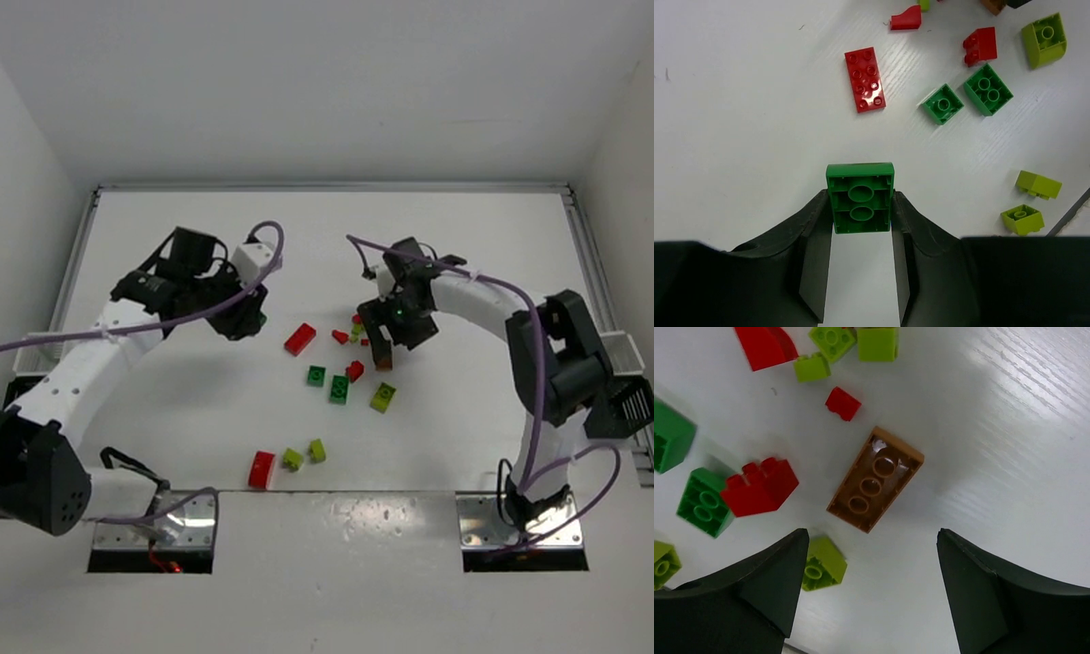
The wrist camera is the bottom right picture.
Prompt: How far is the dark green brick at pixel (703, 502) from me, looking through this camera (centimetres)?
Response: 17.6

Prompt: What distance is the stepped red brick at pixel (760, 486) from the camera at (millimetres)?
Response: 149

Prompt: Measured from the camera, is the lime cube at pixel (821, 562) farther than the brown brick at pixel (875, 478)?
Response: yes

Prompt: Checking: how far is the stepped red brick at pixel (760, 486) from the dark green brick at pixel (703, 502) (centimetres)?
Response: 5.8

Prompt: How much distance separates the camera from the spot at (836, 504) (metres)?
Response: 0.173

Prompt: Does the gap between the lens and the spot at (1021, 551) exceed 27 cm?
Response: no

